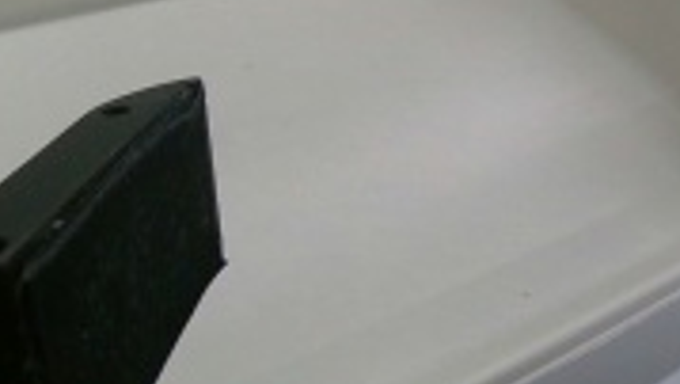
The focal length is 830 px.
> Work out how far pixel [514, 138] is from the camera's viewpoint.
approx. 25.4 cm
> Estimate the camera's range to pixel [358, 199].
approx. 23.6 cm
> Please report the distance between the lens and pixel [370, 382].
approx. 19.5 cm
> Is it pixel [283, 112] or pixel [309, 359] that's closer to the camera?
pixel [309, 359]
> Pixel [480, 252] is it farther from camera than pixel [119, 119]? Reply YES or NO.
YES
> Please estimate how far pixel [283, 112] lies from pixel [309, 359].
approx. 8.8 cm
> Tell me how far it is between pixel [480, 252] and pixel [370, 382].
approx. 4.9 cm
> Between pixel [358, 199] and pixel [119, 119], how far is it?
approx. 14.8 cm
